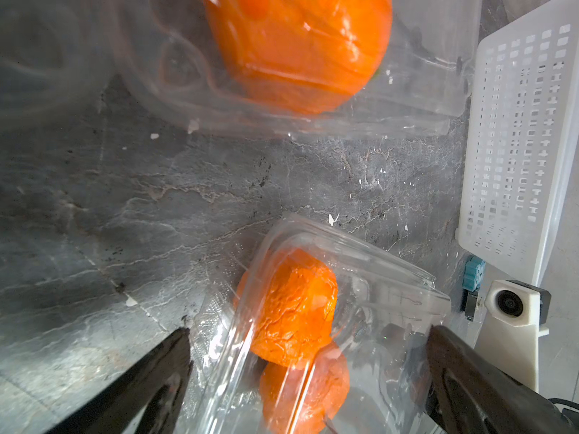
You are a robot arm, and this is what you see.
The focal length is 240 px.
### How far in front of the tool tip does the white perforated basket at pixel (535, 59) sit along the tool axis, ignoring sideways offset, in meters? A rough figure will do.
Close to 0.24 m.

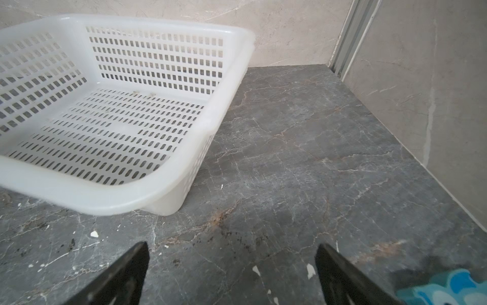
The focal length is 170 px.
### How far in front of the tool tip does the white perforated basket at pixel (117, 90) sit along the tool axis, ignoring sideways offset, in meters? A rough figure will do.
Close to 0.27 m.

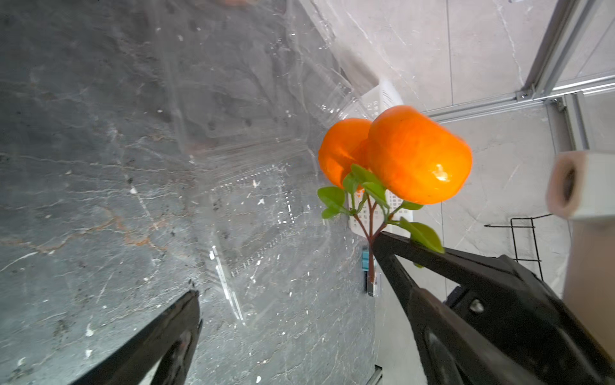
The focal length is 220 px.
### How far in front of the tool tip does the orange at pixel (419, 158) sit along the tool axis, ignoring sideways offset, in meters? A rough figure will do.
Close to 0.05 m.

